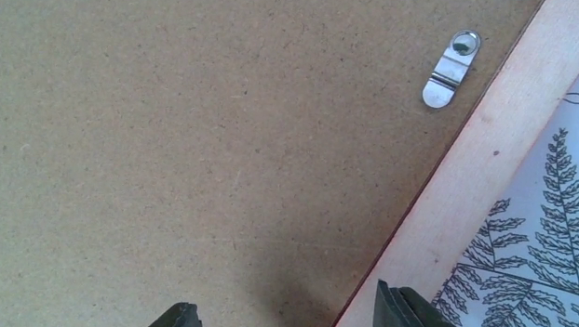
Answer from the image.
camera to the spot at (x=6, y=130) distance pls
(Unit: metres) 0.141 m
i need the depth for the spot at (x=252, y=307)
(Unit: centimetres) 11.3 cm
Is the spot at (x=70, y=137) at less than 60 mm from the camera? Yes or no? no
